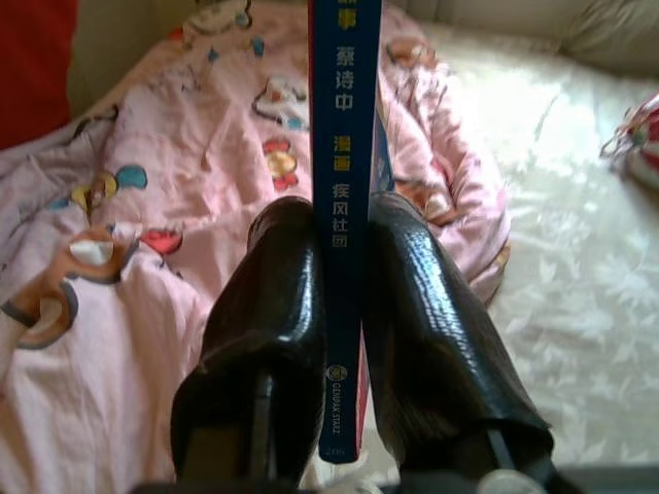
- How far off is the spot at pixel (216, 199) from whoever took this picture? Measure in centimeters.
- 58.2 centimetres.
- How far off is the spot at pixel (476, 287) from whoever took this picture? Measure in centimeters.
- 50.8 centimetres.
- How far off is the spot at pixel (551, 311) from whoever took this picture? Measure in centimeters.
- 54.0 centimetres.
